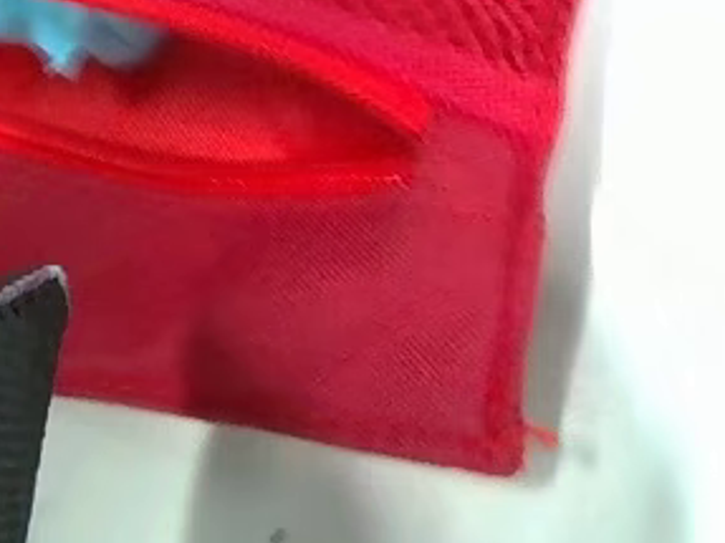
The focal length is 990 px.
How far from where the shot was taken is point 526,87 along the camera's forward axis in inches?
5.06

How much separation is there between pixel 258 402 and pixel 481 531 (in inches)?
1.25

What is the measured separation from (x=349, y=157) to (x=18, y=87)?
0.154 ft

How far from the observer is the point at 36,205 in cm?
12.7

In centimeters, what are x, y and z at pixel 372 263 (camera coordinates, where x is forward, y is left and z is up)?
(12.4, -0.1, 0.1)

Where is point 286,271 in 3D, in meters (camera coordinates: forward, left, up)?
(0.125, 0.010, 0.000)

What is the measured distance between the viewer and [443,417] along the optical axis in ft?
0.405

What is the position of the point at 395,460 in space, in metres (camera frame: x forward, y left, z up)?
(0.124, -0.004, -0.023)

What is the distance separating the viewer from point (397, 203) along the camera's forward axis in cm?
12.3

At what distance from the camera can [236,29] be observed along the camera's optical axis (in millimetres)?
118

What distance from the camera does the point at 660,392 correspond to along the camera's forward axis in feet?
0.415

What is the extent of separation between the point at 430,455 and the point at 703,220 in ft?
0.164

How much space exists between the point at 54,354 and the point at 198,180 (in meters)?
0.037

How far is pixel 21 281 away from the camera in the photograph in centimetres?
8.8

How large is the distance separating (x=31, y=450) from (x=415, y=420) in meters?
0.050

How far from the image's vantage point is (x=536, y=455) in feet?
0.412

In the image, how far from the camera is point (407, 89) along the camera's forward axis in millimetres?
123
